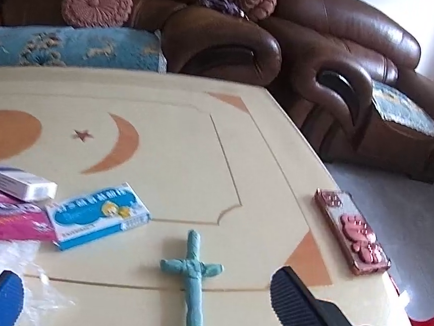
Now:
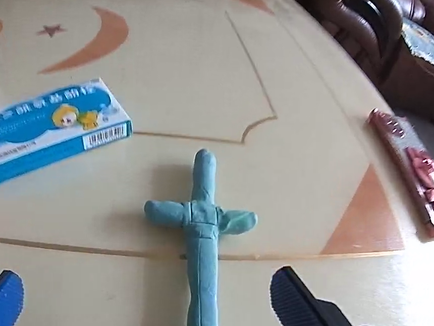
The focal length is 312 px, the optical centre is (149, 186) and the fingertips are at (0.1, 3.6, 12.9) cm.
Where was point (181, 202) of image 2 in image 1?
[180, 260]
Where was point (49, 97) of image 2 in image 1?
[97, 196]
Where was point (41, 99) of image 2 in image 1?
[91, 197]
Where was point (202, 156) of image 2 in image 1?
[192, 233]
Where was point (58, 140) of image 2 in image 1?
[108, 225]
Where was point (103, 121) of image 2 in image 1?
[133, 213]
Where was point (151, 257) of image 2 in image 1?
[164, 290]
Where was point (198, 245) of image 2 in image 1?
[190, 282]
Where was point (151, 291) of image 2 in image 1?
[164, 307]
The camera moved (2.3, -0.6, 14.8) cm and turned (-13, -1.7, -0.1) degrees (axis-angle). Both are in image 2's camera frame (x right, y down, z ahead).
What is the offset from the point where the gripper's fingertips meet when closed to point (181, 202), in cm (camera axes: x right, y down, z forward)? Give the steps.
In image 1: (180, 260)
Lens distortion: too large to triangulate
Depth ≈ 18.2 cm
Right of the camera = (x - centre x) × depth / focal length = (181 - 149) × 18.2 / 312 = 1.9 cm
Down from the camera = (y - centre y) × depth / focal length = (202 - 186) × 18.2 / 312 = 0.9 cm
From the fingertips = (right, down, depth) - fingertips = (1.9, 0.9, 18.2) - (0.1, 3.6, 12.9) = (1.8, -2.7, 5.3) cm
Is that point where the fingertips would close? no
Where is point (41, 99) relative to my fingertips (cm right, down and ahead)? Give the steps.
In image 1: (91, 197)
Lens distortion: too large to triangulate
Depth ≈ 22.0 cm
Right of the camera ≈ -8.3 cm
Down from the camera ≈ -6.6 cm
From the fingertips = (right, down, depth) - fingertips = (-8.3, -6.6, 22.0) - (0.1, 3.6, 12.9) = (-8.4, -10.2, 9.1) cm
Is that point where the fingertips would close? no
